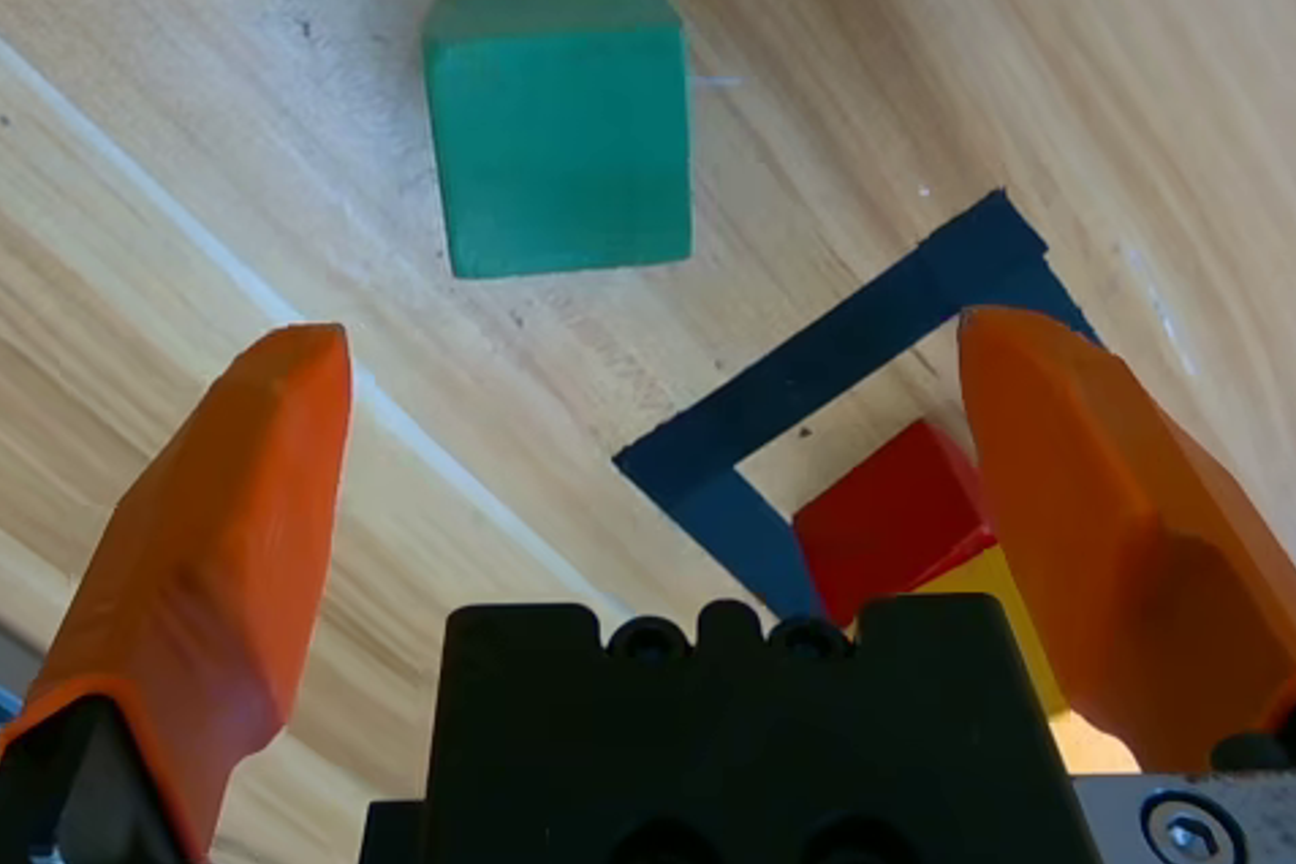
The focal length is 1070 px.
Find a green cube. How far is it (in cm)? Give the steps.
Location: (558, 82)
Edge pixels: (436, 135), (685, 115)
Span in the image = √((685 - 436)² + (135 - 115)²) = 250 px
Physical span ≈ 3.9 cm
Distance = focal length × physical span / span in the image = 1070 × 3.9 / 250 = 16.7 cm
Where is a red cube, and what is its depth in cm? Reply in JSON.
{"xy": [903, 517], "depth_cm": 23.0}
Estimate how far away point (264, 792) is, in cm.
28.8
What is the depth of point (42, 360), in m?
0.226
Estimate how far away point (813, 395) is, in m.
0.242
